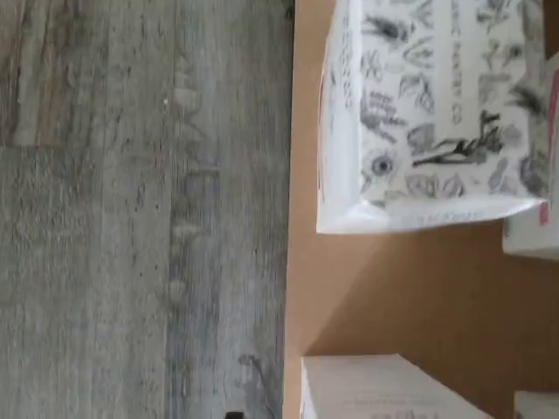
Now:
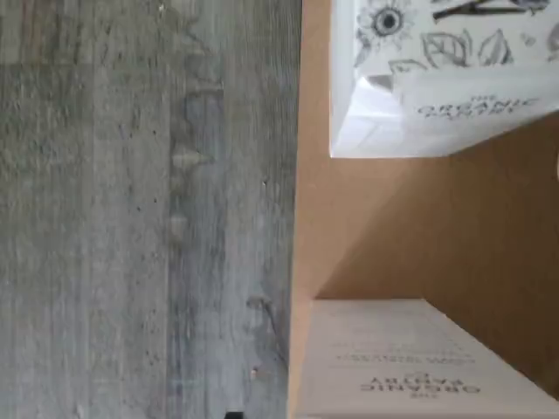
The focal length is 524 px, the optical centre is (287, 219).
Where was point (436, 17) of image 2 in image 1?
[414, 164]
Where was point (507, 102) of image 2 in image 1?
[462, 214]
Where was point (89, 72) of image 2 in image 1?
[100, 154]
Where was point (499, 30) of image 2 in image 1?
[456, 173]
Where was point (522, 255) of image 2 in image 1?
[477, 315]
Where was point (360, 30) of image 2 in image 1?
[363, 170]
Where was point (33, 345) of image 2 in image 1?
[38, 403]
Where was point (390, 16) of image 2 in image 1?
[384, 162]
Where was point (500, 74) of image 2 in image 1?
[457, 202]
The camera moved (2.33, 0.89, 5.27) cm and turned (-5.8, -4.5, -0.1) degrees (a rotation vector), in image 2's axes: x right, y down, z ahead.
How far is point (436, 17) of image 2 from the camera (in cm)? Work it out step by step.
Match in image 1: (414, 164)
Lens distortion: small
Corrected for the turn = (414, 164) rotated by (5.8, 4.5, 0.1) degrees = (461, 108)
Disparity in y = 108 - 17 = 91 px
Pixels from centre = 108 - 219 = -111 px
Depth = (focal length * move down - pixels from centre * move ahead) / disparity = (524 * 0.89 - (-111) * 5.27) / 91 = (466.36 - (-584.97)) / 91 = 1051.33 / 91 = 11.6 cm
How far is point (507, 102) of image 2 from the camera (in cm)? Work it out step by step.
Match in image 1: (462, 214)
Lens distortion: small
Corrected for the turn = (462, 214) rotated by (5.8, 4.5, 0.1) degrees = (510, 160)
Disparity in y = 160 - 102 = 58 px
Pixels from centre = 160 - 219 = -59 px
Depth = (focal length * move down - pixels from centre * move ahead) / disparity = (524 * 0.89 - (-59) * 5.27) / 58 = (466.36 - (-310.93)) / 58 = 777.29 / 58 = 13.4 cm
